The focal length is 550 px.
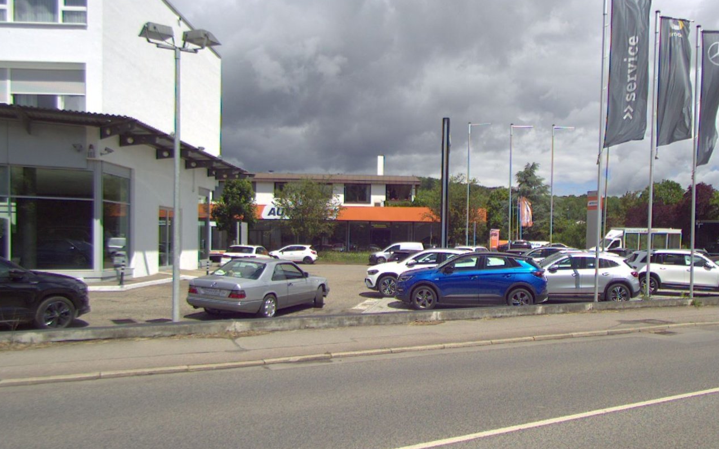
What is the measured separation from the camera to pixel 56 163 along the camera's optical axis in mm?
19058

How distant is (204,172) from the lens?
2972 cm

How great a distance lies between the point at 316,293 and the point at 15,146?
10.6 metres

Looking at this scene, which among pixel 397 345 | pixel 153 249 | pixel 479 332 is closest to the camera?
pixel 397 345

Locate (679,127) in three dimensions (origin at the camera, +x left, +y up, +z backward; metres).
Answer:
(-10.12, 2.98, -16.82)

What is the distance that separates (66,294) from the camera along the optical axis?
11.5 meters

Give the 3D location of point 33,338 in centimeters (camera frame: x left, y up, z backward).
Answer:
(477, -163, -860)

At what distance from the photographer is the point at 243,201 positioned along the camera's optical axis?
32.8m

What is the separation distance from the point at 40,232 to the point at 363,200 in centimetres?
3396

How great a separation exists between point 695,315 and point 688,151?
8.17 meters

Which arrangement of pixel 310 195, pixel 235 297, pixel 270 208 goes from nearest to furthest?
pixel 235 297, pixel 310 195, pixel 270 208

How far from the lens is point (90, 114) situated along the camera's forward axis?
19.2 meters

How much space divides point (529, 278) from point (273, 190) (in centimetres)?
3337

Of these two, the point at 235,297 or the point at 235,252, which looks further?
the point at 235,252

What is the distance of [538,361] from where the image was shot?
749 cm

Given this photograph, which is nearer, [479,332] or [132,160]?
[479,332]

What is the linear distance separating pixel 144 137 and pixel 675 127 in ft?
58.6

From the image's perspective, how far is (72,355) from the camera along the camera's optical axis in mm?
7536

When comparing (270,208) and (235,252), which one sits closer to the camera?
(235,252)

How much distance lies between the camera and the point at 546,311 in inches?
495

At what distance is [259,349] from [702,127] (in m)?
18.0

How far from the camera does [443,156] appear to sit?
21408 mm

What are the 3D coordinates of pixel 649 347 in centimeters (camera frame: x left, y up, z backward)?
(-470, -191, -850)
